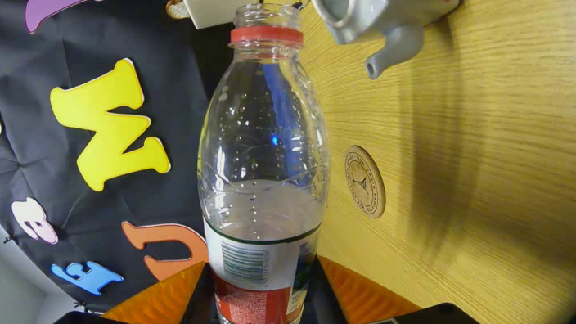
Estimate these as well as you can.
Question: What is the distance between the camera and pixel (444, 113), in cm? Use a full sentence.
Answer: The camera is separated from pixel (444, 113) by 16.3 cm.

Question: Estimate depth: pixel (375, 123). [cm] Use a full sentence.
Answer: Pixel (375, 123) lies at roughly 26.4 cm from the camera.

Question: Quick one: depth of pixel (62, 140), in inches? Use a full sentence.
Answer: Pixel (62, 140) has a depth from the camera of 23.0 in.

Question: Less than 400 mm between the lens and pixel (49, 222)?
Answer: no

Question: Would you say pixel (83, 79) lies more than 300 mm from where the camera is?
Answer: yes

